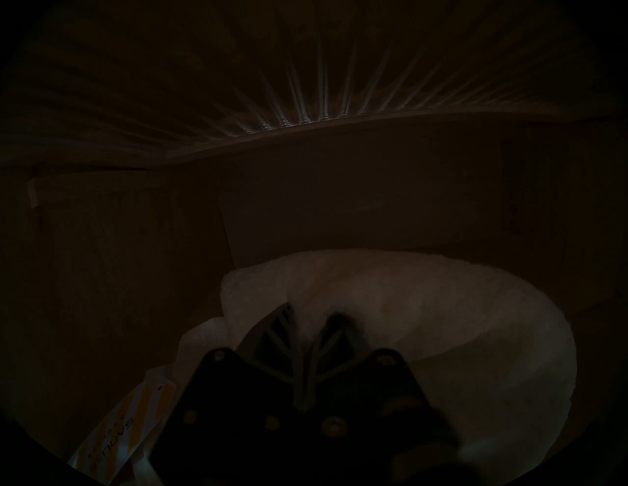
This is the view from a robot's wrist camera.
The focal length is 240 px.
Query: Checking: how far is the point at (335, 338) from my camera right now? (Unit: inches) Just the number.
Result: 3.6
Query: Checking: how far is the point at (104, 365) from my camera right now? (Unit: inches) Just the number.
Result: 4.7
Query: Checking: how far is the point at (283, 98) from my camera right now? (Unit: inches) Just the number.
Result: 4.4
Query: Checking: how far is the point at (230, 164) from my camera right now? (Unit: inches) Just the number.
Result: 11.2
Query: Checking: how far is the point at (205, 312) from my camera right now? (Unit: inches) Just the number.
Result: 8.6
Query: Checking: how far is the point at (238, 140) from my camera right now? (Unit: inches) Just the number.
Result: 6.2
